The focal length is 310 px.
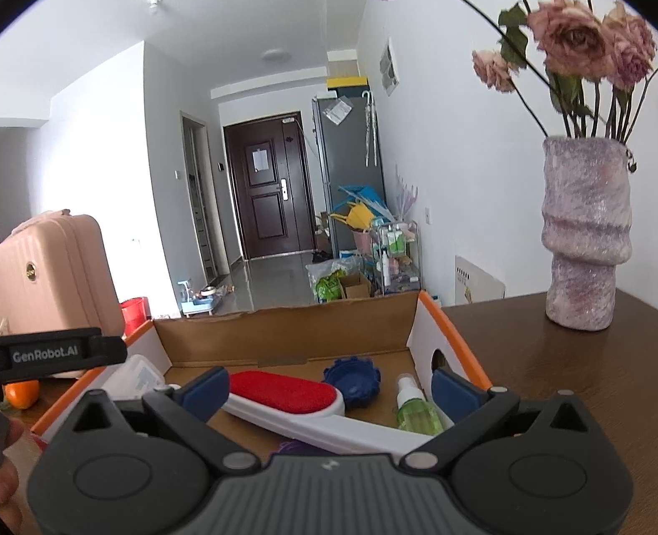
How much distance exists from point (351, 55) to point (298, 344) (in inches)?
144.67

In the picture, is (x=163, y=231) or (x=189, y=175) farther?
(x=189, y=175)

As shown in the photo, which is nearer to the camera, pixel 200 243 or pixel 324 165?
pixel 324 165

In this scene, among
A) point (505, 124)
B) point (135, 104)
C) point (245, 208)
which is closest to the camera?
point (505, 124)

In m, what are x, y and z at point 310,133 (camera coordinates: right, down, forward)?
(-0.274, -1.963, 4.238)

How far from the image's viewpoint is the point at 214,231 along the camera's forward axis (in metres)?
3.782

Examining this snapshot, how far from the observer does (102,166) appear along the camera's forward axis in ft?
7.110

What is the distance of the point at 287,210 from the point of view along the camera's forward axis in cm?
453.8

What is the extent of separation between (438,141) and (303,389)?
54.28 inches

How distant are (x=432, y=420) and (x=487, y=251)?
96.8cm

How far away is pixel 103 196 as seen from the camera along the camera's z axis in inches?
88.02

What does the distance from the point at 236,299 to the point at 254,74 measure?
3043mm

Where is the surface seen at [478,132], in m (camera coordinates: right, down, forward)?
(0.510, -0.479, 0.912)

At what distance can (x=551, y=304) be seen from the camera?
33.8 centimetres

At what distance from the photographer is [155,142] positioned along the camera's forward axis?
92.07 inches

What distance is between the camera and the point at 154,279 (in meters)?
2.449

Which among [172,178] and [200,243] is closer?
[172,178]

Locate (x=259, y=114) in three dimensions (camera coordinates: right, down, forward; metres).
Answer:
(-1.022, -2.288, 4.129)

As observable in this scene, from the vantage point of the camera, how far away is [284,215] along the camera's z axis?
4549 millimetres

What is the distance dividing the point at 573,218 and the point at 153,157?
2.898m

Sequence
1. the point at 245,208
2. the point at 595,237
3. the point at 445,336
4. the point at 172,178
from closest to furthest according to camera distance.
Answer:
the point at 445,336
the point at 595,237
the point at 172,178
the point at 245,208

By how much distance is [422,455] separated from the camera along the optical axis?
0.180ft

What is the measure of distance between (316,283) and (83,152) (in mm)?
2603
